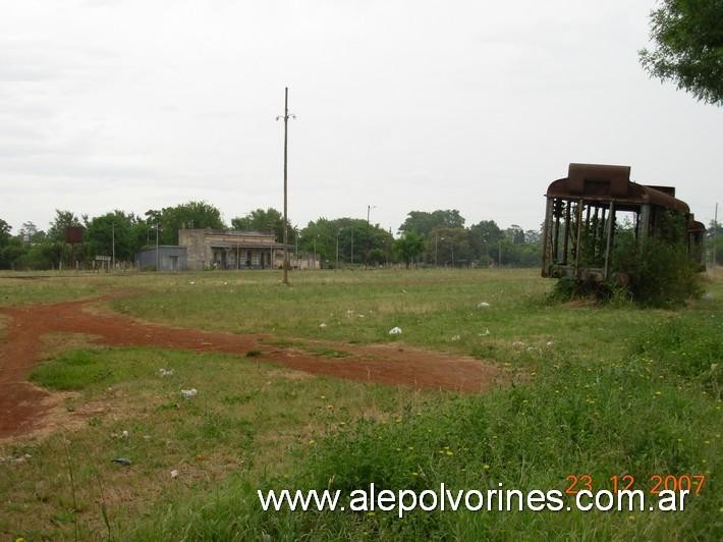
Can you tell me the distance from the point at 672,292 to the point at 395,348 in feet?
34.2

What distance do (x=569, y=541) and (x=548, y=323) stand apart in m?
11.4

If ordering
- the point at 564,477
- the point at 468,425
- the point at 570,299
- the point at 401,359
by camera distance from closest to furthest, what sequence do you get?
the point at 564,477, the point at 468,425, the point at 401,359, the point at 570,299

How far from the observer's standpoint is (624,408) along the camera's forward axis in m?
5.78

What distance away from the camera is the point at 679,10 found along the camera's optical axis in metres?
17.3

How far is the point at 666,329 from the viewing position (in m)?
10.4

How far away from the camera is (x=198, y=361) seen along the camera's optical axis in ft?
35.8

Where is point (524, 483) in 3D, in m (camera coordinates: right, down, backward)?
(1.06, 1.38, -4.30)

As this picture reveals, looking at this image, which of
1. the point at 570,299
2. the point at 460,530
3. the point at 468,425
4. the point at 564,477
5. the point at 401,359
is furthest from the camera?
the point at 570,299

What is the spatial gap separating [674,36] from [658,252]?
5.81 m

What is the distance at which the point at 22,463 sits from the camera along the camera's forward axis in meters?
5.72

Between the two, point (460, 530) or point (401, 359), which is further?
point (401, 359)

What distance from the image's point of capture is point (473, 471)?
4.53m

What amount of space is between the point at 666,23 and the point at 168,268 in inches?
2550

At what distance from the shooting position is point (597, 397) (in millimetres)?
6008

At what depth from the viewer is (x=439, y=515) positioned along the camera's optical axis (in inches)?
153

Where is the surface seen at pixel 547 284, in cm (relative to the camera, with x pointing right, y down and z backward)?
(984, 73, -3497)

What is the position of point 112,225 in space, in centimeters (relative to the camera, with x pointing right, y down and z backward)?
(-2930, -533, -7775)

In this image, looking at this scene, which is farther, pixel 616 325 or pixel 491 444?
pixel 616 325

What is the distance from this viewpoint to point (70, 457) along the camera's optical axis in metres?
5.88

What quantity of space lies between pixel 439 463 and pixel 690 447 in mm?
1937

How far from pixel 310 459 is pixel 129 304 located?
18928 millimetres

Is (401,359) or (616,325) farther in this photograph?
(616,325)
